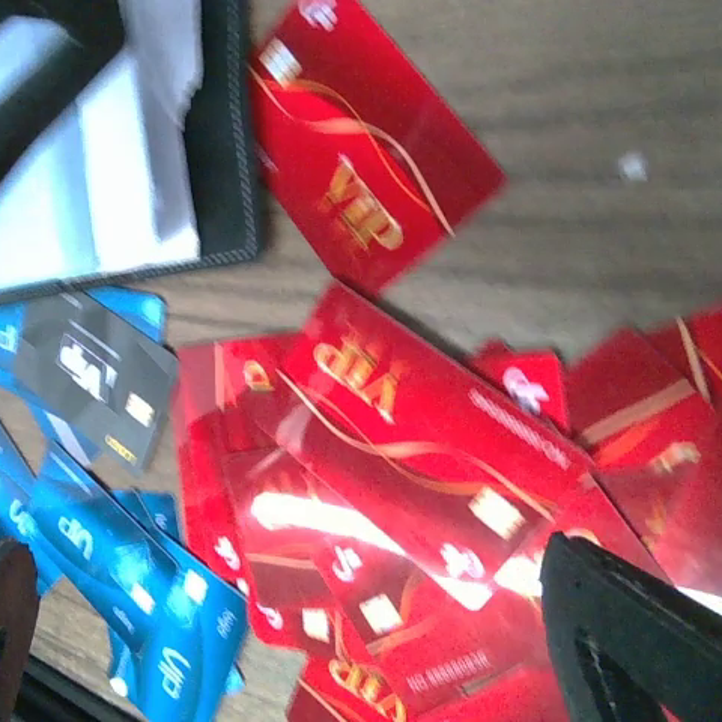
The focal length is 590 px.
Q: Seen in the photo, is the red credit card at <373, 176> positioned left or right of the black card holder at <218, 131>?
A: right
Q: In the direction the gripper is pointing, would moving 8 centimetres leave the fingertips short of the black card holder at <218, 131>?
A: yes
